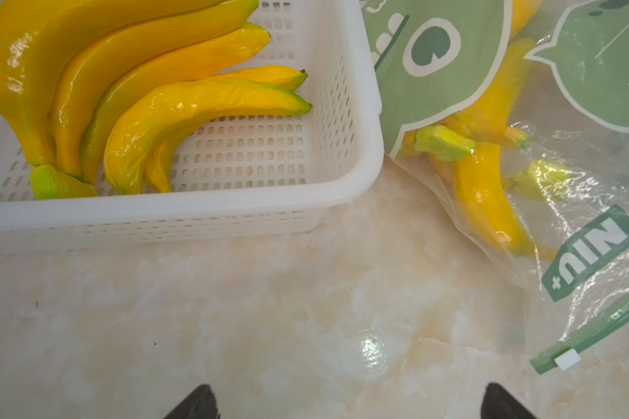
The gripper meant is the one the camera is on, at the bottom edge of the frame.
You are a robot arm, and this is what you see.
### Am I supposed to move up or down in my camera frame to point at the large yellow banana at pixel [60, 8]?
Up

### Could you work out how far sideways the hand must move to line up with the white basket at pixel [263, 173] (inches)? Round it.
Left 3in

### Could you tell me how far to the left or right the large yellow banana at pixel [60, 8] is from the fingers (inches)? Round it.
Left 7in

